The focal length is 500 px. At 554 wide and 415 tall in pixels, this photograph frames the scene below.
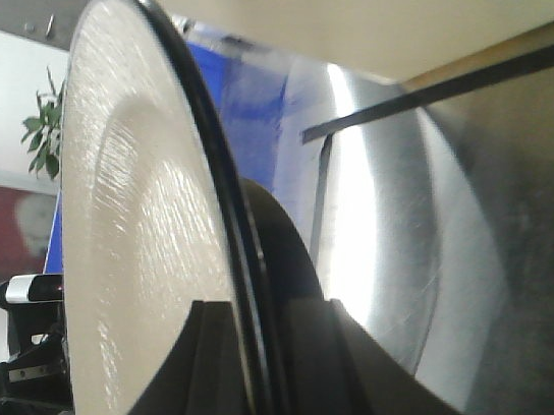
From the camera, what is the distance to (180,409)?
0.261ft

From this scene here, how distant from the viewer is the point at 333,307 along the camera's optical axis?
104mm

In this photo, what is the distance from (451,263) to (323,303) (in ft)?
0.790

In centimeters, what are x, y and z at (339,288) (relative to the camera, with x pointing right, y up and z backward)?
(5.1, -6.7, -41.6)

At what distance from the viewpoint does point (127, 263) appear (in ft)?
0.740

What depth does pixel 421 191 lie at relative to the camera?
35.7 cm

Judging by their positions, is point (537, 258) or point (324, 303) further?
point (537, 258)

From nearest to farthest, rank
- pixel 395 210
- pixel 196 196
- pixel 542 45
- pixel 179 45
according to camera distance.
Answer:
1. pixel 179 45
2. pixel 196 196
3. pixel 542 45
4. pixel 395 210

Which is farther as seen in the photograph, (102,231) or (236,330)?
(102,231)

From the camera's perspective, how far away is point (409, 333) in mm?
337

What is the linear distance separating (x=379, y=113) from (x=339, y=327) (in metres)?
0.354

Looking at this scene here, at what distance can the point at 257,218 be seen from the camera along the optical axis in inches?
5.43

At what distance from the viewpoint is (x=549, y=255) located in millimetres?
264

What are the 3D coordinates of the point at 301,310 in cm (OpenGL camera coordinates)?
(0.5, -2.1, -10.4)

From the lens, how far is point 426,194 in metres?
0.352

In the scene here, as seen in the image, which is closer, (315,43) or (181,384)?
(181,384)

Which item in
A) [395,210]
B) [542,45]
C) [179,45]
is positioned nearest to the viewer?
[179,45]

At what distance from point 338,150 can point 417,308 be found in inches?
7.24

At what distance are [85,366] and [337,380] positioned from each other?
0.624 ft

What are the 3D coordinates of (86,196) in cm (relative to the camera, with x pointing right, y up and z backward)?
(-9.1, 0.5, -23.8)

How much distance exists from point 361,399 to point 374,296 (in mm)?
298

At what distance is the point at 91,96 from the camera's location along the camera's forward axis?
0.209m
